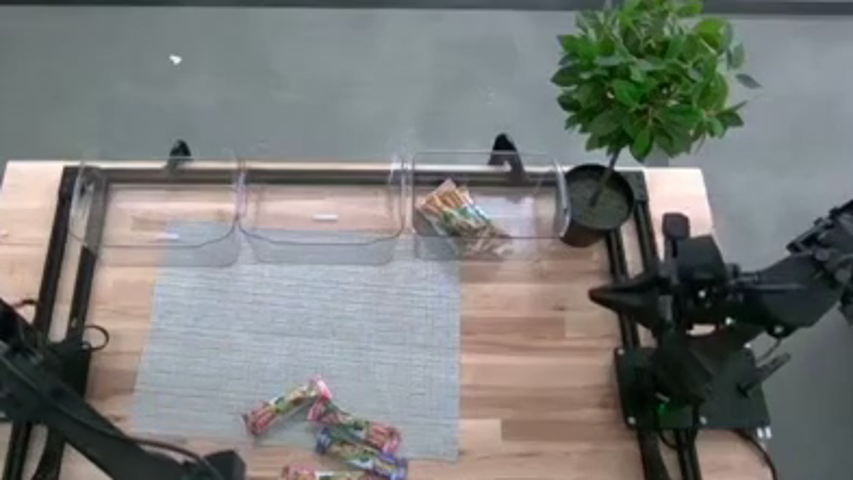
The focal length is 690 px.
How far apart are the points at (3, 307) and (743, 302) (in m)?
0.725
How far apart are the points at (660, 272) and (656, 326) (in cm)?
5.8
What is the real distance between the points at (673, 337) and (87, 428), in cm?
56.6
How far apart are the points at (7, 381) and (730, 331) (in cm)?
70.9
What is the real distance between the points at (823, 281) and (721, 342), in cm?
33.0
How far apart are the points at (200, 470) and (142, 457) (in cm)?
6.1
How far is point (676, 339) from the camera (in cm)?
67.0
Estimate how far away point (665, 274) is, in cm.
72.2
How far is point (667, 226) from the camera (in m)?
0.741
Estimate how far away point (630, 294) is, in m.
0.731
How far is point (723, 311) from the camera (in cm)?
68.6
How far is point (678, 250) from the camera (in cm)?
67.1
